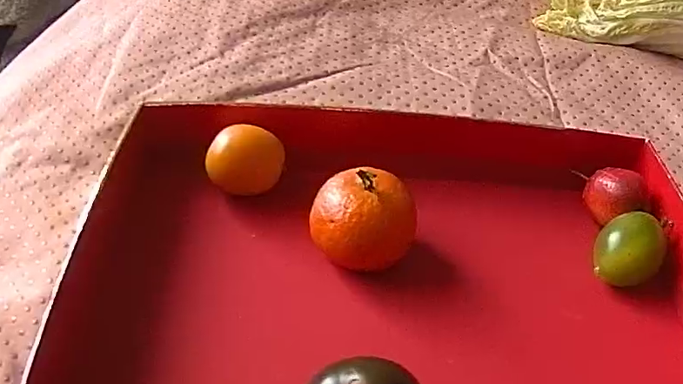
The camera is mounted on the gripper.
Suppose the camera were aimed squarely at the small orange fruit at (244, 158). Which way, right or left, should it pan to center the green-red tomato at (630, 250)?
Right.
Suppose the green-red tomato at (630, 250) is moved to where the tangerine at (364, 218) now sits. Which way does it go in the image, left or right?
Left.
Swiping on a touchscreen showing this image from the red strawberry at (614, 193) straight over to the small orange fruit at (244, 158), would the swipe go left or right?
Left.
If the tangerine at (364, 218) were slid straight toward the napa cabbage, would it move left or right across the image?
Right.
